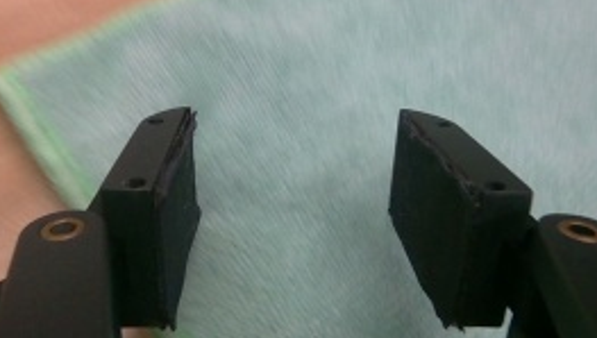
A string stretched from point (207, 311) to point (48, 35) would measure 87 millimeters.
The camera depth at point (427, 268) is 89 millimeters.
As the crow flies, point (110, 137) to point (427, 268) is 78 millimeters.
From the viewpoint of this photo, point (132, 307) is 75 millimeters away.
Along the camera's viewing axis, point (407, 305) is 102 millimeters out.
